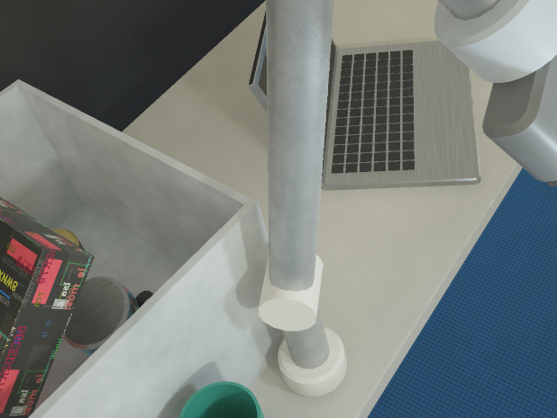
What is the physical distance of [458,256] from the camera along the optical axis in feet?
2.77

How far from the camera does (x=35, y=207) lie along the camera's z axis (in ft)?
3.15

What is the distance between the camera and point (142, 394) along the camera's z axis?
2.093 feet

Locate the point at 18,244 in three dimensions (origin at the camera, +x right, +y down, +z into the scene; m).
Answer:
(-0.215, 0.029, 0.593)

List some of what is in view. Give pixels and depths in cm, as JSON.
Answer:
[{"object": "laptop", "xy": [393, 116], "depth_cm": 101.0}, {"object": "can", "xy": [99, 313], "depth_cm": 79.4}]

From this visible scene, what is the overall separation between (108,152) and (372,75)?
1.499 ft

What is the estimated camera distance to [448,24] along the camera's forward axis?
0.40 metres

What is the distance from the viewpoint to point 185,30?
133.2 cm

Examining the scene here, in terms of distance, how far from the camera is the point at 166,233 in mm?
869

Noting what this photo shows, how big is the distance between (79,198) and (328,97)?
0.39 metres

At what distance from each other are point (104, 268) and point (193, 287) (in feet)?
1.10

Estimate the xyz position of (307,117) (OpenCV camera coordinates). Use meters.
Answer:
(0.020, -0.062, 0.483)

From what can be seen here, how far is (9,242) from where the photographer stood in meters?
0.60

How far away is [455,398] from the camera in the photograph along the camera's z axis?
65.70 inches

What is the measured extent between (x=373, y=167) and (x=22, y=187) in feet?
1.52
